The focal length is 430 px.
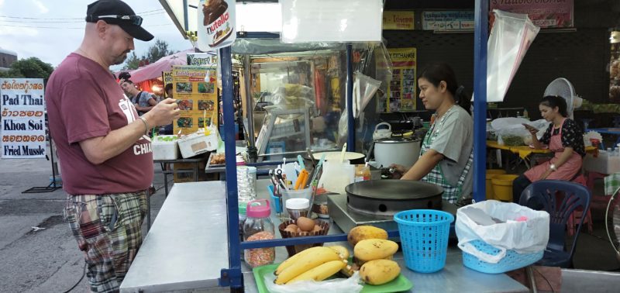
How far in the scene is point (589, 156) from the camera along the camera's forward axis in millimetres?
5617

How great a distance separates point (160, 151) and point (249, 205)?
3742 millimetres

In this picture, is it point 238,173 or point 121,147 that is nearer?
point 121,147

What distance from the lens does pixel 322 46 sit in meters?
4.39

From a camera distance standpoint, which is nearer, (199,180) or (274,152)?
(274,152)

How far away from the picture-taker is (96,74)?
2.01 meters

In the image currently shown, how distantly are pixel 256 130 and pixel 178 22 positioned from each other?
182 centimetres

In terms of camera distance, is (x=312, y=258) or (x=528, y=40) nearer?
(x=312, y=258)

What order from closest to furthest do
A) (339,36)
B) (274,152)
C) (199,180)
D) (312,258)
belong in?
(312,258) < (339,36) < (274,152) < (199,180)

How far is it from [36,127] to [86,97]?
22.9 ft

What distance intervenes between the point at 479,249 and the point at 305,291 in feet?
2.24

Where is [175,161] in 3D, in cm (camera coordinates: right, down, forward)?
(-168, 19, 537)

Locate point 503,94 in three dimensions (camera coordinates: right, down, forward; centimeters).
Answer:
(87, -23, 192)

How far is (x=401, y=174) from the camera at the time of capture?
3.06 metres

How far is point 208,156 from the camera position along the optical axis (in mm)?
5699

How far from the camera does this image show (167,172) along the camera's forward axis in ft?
17.9

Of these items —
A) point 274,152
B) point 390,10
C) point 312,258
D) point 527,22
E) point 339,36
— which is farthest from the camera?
point 390,10

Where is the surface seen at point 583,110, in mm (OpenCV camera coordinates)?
(6499, -855, 10195)

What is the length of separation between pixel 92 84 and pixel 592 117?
37.9ft

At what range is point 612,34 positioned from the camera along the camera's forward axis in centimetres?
1032

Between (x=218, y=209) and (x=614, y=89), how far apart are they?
11.3 metres

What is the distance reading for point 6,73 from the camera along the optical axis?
33062 millimetres

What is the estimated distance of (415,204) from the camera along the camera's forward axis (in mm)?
1784
